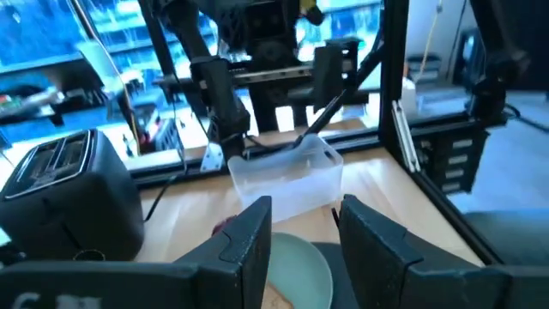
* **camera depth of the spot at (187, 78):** 94 cm
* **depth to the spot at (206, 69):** 29 cm
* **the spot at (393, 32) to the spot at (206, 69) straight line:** 39 cm
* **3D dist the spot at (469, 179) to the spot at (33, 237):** 88 cm
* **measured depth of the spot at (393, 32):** 51 cm
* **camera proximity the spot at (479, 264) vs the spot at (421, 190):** the spot at (479, 264)
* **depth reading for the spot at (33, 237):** 37 cm
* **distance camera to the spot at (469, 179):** 70 cm
